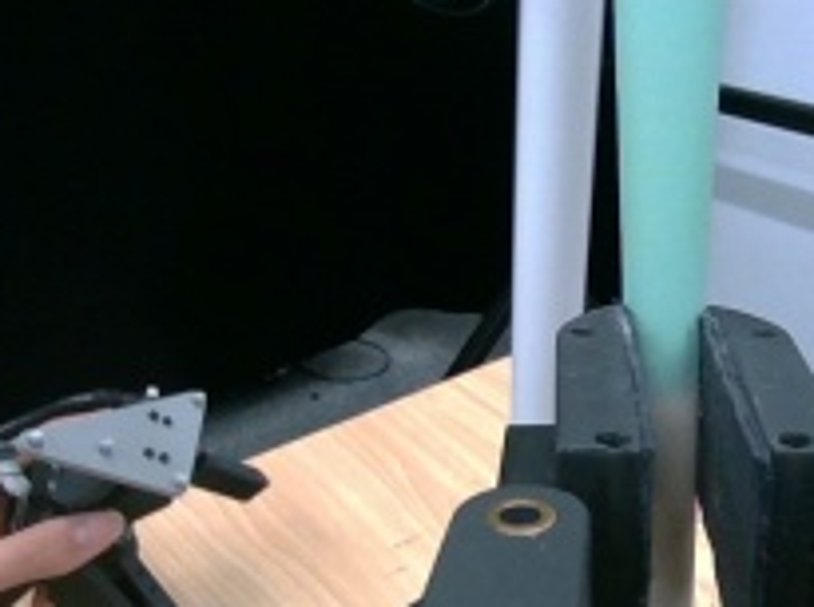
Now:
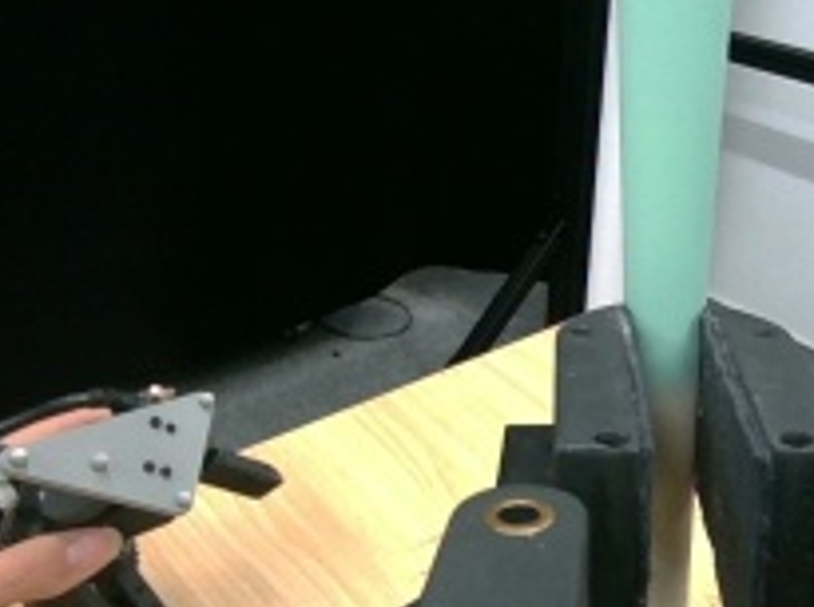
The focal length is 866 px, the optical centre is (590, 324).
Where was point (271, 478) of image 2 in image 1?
[258, 480]
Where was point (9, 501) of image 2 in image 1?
[23, 489]
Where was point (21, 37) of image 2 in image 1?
[8, 94]
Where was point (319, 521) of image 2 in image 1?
[304, 531]
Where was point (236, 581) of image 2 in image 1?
[227, 584]
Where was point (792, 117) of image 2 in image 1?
[753, 157]
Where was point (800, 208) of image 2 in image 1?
[763, 244]
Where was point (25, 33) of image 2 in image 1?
[12, 90]
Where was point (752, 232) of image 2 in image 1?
[719, 268]
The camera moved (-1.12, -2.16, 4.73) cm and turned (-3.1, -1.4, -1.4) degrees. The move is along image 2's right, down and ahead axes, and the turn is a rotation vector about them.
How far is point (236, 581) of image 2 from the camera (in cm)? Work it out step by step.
Same point in image 1: (227, 584)
Lens distortion: small
Without the rotation = (227, 584) rotated by (3.1, 1.4, 1.4) degrees = (251, 523)
Shift in y = 523 - 581 = -58 px
Pixels from centre = 523 - 324 = 199 px
Depth = (focal length * move down - pixels from centre * move ahead) / shift = (866 * (-2.16) - 199 * 4.73) / (-58) = (-1870.56 - 941.27) / (-58) = -2811.83 / (-58) = 48.5 cm
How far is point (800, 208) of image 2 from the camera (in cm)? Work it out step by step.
Same point in image 1: (763, 244)
Lens distortion: small
Without the rotation = (763, 244) rotated by (3.1, 1.4, 1.4) degrees = (789, 200)
Shift in x = 789 - 800 = -11 px
Pixels from centre = 789 - 590 = 199 px
Depth = (focal length * move right - pixels from centre * move ahead) / shift = (866 * (-1.12) - 199 * 4.73) / (-11) = (-969.92 - 941.27) / (-11) = -1911.19 / (-11) = 173.7 cm
